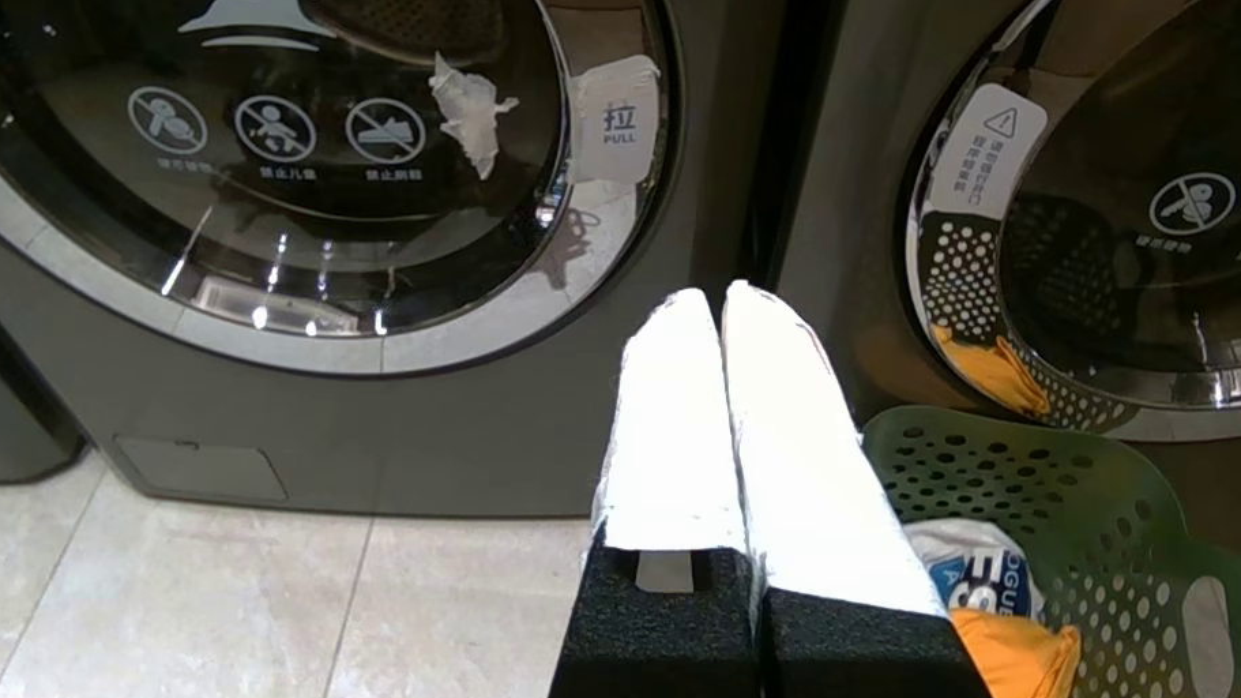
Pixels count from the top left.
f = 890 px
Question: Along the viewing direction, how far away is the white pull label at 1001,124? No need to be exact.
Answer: 57 cm.

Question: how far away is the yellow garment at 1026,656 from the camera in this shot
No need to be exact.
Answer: 82 cm.

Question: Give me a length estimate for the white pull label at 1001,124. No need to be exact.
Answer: 9 cm.

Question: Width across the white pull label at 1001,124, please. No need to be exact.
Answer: 5 cm.

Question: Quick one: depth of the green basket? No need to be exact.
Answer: 85 cm.

